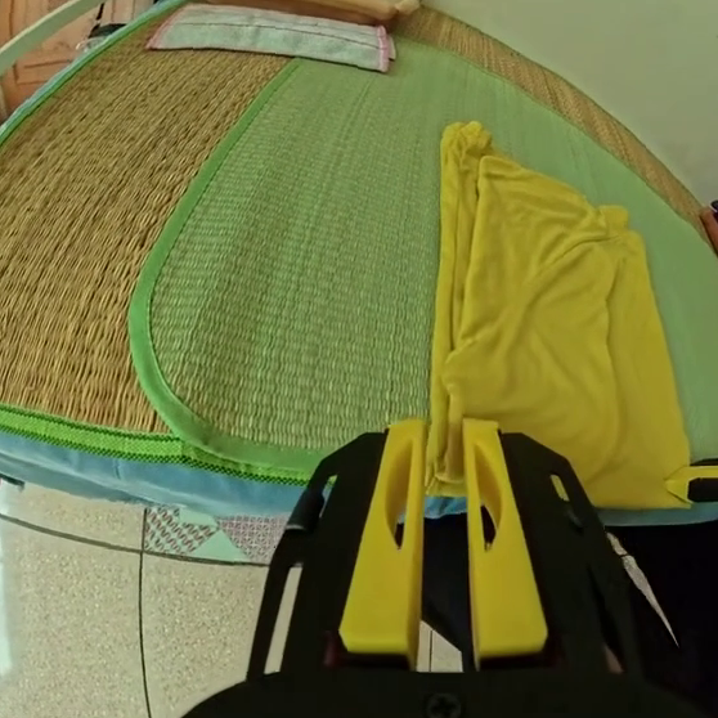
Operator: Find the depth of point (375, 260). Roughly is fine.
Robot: around 20 in
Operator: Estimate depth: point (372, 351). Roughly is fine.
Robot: around 18 in
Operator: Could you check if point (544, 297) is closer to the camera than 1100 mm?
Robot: yes
